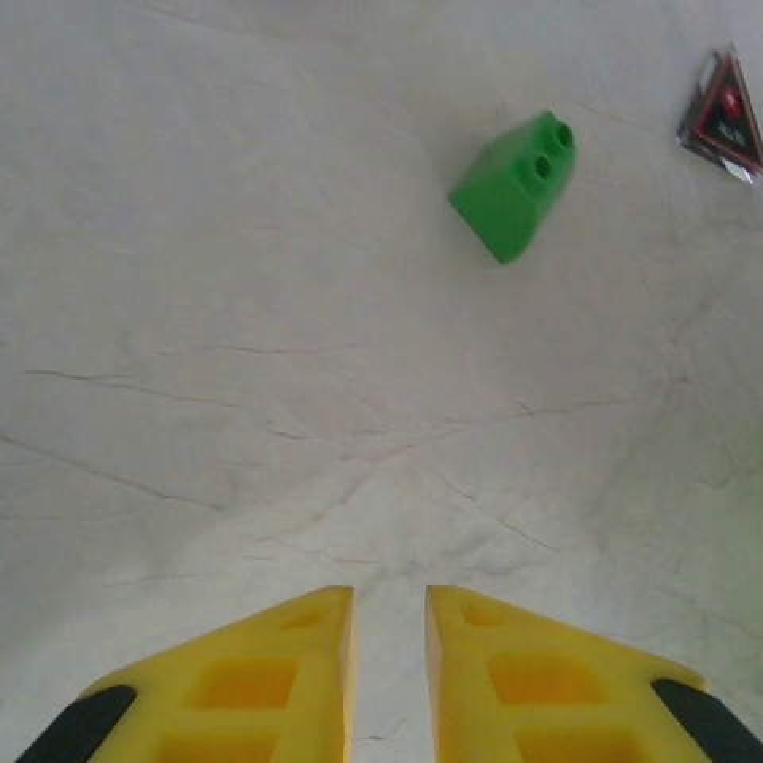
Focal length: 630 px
1. The small green block at (x=509, y=189) sideways from the fingers: how far? Answer in a sentence.
The left/right displacement of the small green block at (x=509, y=189) relative to the tool tip is 3.8 cm right.
2. fingertips to the small green block at (x=509, y=189), forward component along the gripper's pointing direction only? Answer in a sentence.
The along-axis distance from the fingertips to the small green block at (x=509, y=189) works out to 13.0 cm.
3. Looking through the wrist camera, do I go up or down to face the small green block at (x=509, y=189) head-on? Answer in a sentence.
To be aimed dead at the small green block at (x=509, y=189), I should move in my camera view up.
